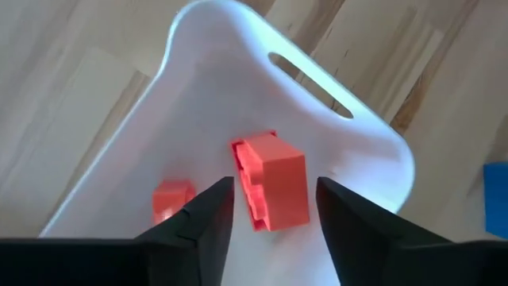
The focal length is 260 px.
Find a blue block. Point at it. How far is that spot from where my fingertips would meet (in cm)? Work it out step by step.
Where the fingertips would meet: pixel (279, 190), depth: about 11.0 cm
Blue block: pixel (494, 169), depth: about 22.2 cm
Ahead = object depth - fingertip depth = 22.2 - 11.0 = 11.2 cm
Right of the fingertips: about 19.8 cm
Down from the fingertips: about 0.2 cm
Total distance = sqrt(ahead^2 + right^2 + down^2) = sqrt(11.2^2 + 19.8^2 + 0.2^2) = 22.7 cm
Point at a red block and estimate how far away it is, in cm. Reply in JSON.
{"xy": [272, 190], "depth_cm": 11.0}
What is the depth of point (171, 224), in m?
0.066
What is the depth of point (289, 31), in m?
0.187
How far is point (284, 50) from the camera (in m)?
0.118
